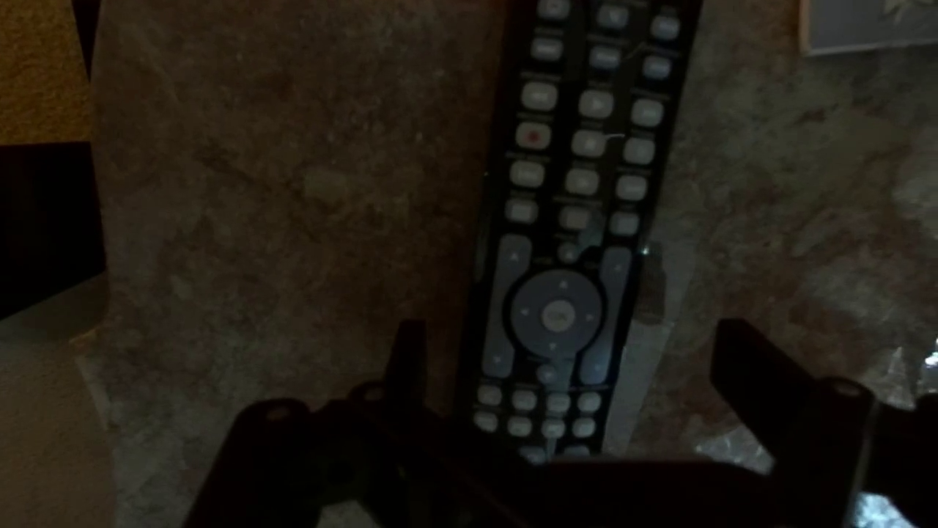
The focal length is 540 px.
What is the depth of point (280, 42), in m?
0.149
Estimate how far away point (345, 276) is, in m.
0.169
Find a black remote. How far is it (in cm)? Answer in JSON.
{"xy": [594, 56], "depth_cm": 13.1}
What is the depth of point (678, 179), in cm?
17.1
